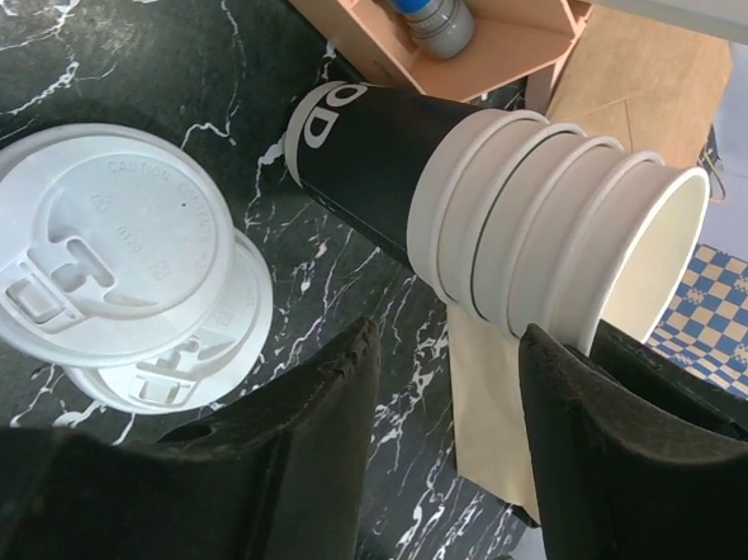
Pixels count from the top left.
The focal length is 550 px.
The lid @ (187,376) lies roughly one hundred forty-one millimetres from the fingertips.
